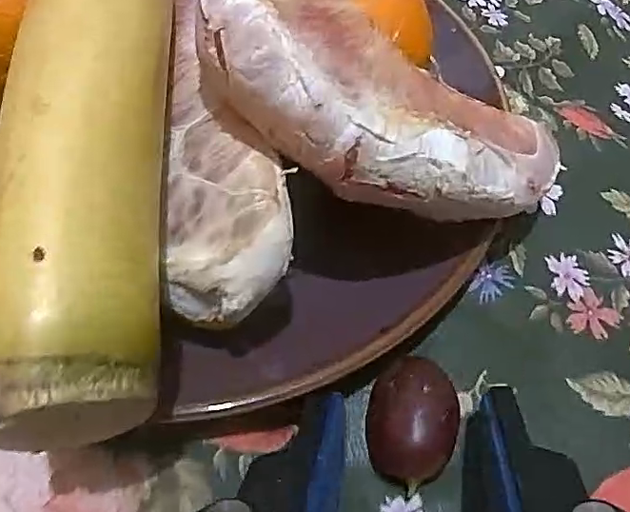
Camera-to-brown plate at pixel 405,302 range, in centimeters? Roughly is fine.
13 centimetres
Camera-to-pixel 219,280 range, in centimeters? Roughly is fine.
11 centimetres
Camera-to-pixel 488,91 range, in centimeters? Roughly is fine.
17 centimetres
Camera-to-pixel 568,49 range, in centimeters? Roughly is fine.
21 centimetres
